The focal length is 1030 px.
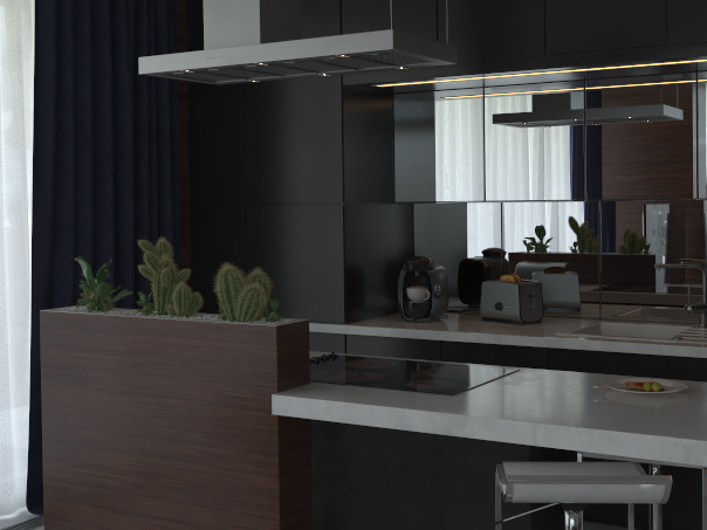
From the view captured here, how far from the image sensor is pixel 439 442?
3.07 metres

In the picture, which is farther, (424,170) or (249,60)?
(424,170)

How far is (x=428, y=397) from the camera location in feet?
10.0

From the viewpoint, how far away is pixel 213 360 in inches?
129

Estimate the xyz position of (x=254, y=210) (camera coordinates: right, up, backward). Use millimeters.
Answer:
(-484, 270, -5056)

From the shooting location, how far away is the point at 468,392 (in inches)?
123

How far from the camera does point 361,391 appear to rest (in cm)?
316

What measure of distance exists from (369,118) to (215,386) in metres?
2.07

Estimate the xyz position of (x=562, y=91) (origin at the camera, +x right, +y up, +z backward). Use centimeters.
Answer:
(95, 79, -469)

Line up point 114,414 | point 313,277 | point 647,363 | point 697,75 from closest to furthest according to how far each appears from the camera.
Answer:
1. point 114,414
2. point 647,363
3. point 697,75
4. point 313,277

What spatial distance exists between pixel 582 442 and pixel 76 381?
1.82m

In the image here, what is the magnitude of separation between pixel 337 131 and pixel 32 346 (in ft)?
5.45

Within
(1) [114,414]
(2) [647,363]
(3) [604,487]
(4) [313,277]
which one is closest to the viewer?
(3) [604,487]

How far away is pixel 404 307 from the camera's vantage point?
4.90 m

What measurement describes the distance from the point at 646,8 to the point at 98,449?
2.63m

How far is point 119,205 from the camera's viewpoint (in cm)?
494

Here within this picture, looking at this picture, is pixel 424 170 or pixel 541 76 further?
pixel 424 170

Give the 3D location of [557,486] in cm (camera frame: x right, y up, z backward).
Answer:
(47, -50, -238)

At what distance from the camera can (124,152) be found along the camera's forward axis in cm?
492

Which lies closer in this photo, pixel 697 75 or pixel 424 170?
pixel 697 75

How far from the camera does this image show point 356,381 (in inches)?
130

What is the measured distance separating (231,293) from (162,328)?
11.6 inches

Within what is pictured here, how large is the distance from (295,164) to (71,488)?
75.4 inches
